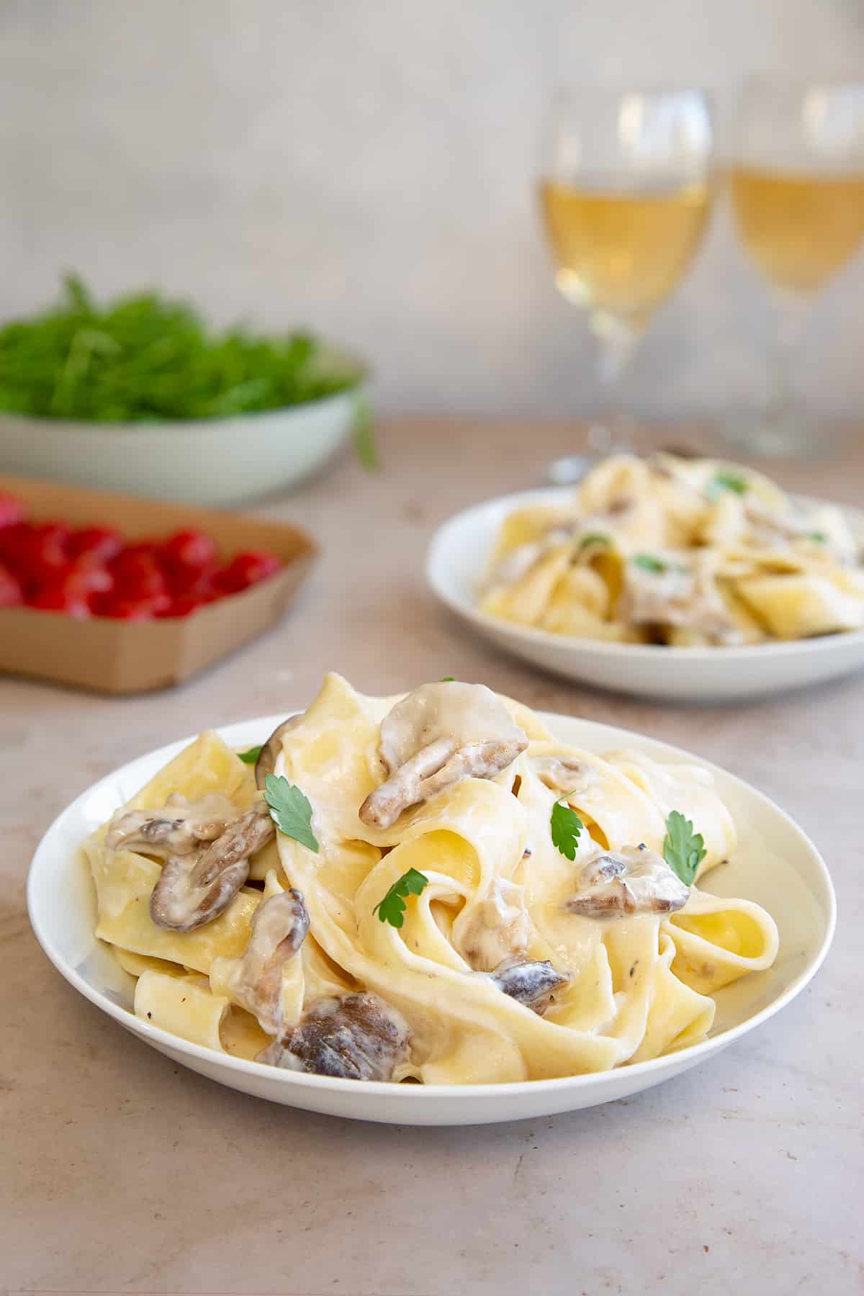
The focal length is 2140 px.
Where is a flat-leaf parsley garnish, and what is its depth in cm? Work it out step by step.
Position in the image: (290, 810)
Endpoints: (268, 774), (316, 855)
Size in pixels = sqrt((316 - 268)^2 + (855 - 774)^2) = 94 px
Physical size: about 2.6 cm
Distance = focal length * physical size / size in pixels = 2140 * 2.6 / 94 = 59.2 cm
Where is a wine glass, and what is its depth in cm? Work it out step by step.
Position in the image: (622, 218)
Endpoints: (575, 479), (638, 90)
Size in pixels = sqrt((638 - 575)^2 + (479 - 90)^2) = 394 px
Physical size: about 19.1 cm
Distance = focal length * physical size / size in pixels = 2140 * 19.1 / 394 = 103.7 cm
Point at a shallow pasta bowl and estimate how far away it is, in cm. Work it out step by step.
Position in the image: (740, 1007)
Endpoints: (53, 955), (824, 949)
Size in pixels = sqrt((824 - 53)^2 + (955 - 949)^2) = 771 px
Physical size: about 21.7 cm
Distance = focal length * physical size / size in pixels = 2140 * 21.7 / 771 = 60.2 cm
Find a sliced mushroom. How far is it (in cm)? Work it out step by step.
Position in the image: (441, 745)
Endpoints: (361, 806), (502, 703)
Size in pixels = sqrt((502 - 361)^2 + (806 - 703)^2) = 175 px
Physical size: about 5.0 cm
Distance = focal length * physical size / size in pixels = 2140 * 5.0 / 175 = 61.1 cm
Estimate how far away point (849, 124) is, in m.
1.05
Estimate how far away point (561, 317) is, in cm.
130.6
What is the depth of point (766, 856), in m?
0.66
